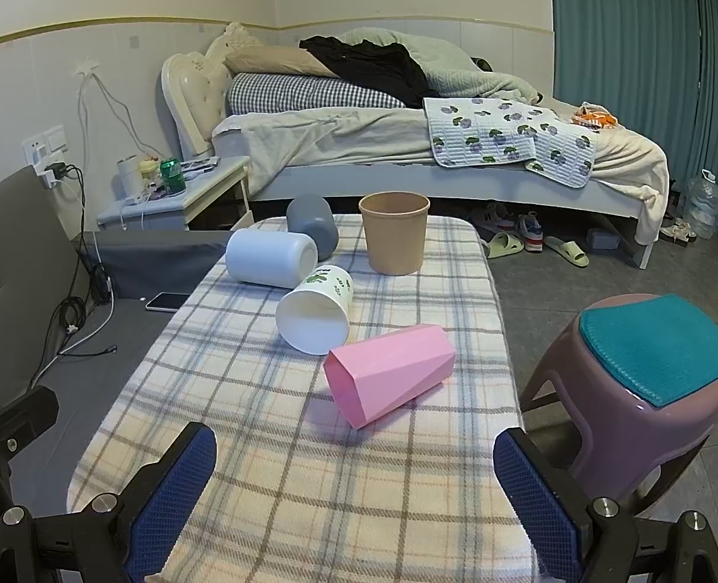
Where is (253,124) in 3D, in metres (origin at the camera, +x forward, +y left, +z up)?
(1.359, 0.429, 0.695)

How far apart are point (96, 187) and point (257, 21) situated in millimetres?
1810

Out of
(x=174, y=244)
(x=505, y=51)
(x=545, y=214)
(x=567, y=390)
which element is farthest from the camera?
(x=505, y=51)

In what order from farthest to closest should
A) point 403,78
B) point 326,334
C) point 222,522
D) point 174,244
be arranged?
point 403,78, point 174,244, point 326,334, point 222,522

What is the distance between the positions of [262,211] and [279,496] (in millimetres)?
1536

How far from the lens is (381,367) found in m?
0.267

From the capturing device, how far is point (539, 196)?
129.8 cm

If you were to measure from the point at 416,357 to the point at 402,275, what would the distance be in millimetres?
203

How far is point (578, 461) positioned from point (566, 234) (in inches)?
57.83

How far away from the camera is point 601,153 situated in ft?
3.742

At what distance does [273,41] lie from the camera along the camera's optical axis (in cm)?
224.6

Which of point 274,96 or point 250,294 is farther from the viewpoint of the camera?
point 274,96

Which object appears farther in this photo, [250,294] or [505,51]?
[505,51]

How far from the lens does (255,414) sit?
0.299m

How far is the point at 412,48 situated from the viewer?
1582mm

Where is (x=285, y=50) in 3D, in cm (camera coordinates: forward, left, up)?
(146.9, 34.7, 117.3)

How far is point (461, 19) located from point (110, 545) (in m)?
2.978

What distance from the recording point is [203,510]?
0.722ft

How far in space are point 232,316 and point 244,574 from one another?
29.6 centimetres

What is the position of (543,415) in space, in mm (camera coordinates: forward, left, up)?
(816, -475, -308)

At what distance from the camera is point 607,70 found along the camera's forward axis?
2.022m

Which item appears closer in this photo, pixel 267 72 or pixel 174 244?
pixel 174 244

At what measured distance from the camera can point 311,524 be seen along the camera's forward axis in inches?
8.44
